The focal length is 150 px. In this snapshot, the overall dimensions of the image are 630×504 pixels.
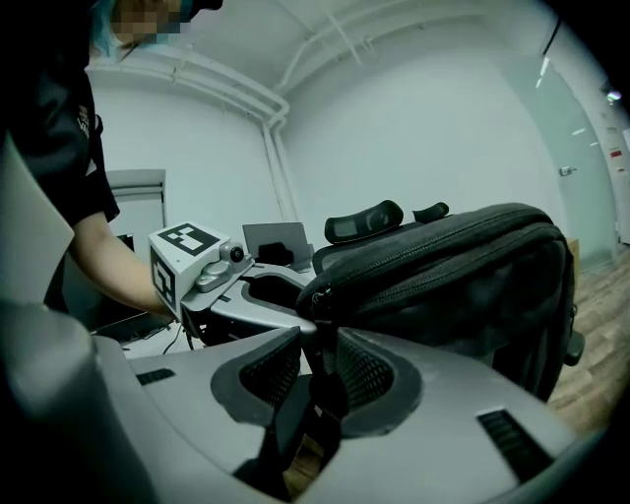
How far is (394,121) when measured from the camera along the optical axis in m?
1.172

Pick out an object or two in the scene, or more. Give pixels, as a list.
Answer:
- black bag (453,266)

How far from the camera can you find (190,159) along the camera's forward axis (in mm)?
866

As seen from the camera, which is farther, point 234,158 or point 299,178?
point 299,178

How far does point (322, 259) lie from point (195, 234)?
1.812 ft

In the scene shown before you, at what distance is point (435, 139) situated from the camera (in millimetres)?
1019

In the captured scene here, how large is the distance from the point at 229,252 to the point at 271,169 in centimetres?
181.5

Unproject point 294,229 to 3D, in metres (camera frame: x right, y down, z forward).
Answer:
(-0.198, -0.207, 1.322)

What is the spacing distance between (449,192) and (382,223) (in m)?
1.130

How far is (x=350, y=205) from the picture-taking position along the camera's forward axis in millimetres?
1518

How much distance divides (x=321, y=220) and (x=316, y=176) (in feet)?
1.719

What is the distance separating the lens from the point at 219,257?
0.489 feet

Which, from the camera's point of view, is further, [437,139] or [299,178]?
[299,178]

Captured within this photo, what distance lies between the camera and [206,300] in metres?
0.111

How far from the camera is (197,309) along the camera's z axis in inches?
4.00

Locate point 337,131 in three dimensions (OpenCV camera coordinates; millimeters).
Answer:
(237, -1423, 1457)

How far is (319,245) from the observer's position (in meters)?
1.731

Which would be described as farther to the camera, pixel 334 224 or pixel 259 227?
pixel 259 227
